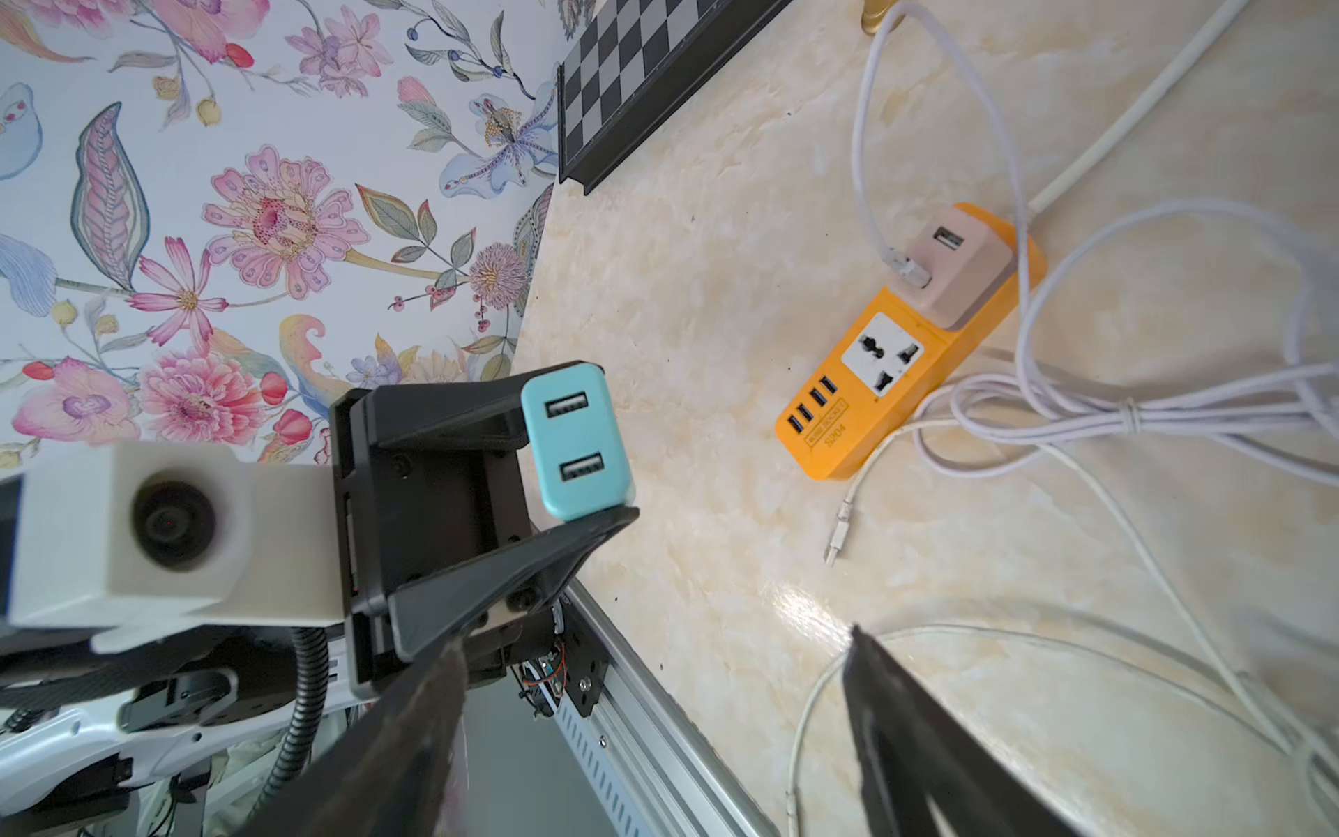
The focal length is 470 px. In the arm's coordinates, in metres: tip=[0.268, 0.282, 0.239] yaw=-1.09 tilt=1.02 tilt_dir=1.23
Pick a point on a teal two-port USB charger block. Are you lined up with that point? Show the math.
Teal two-port USB charger block: pixel (576, 442)
Where the gripper would land, going straight down: (980, 572)
Gap right in the image: about -0.031 m
Gap up in the image: about 0.047 m
Image right, in the arm's axes = (cos(yaw), sin(yaw)) = (cos(-1.09), sin(-1.09)) = (0.462, -0.887)
Image up, in the arm's axes = (-sin(yaw), cos(yaw)) = (0.887, 0.462)
Move = gap right * image right + gap up * image up = -0.031 * (0.462, -0.887) + 0.047 * (0.887, 0.462) = (0.027, 0.049) m
New position = tip + move = (0.268, 0.282) + (0.027, 0.049) = (0.295, 0.331) m
Length of the move = sqrt(0.027^2 + 0.049^2) = 0.056 m
Lined up (within 0.02 m)? 0.056 >= 0.02, so no
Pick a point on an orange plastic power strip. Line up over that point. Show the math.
Orange plastic power strip: pixel (892, 377)
Where the gripper would land, going straight down: (980, 572)
Gap right in the image: about -0.023 m
Gap up in the image: about 0.097 m
Image right, in the arm's axes = (cos(yaw), sin(yaw)) = (cos(-1.09), sin(-1.09)) = (0.462, -0.887)
Image up, in the arm's axes = (-sin(yaw), cos(yaw)) = (0.887, 0.462)
Move = gap right * image right + gap up * image up = -0.023 * (0.462, -0.887) + 0.097 * (0.887, 0.462) = (0.075, 0.065) m
New position = tip + move = (0.268, 0.282) + (0.075, 0.065) = (0.343, 0.347) m
Length of the move = sqrt(0.075^2 + 0.065^2) = 0.099 m
Lined up before the move (within 0.02 m)? 0.099 >= 0.02, so no
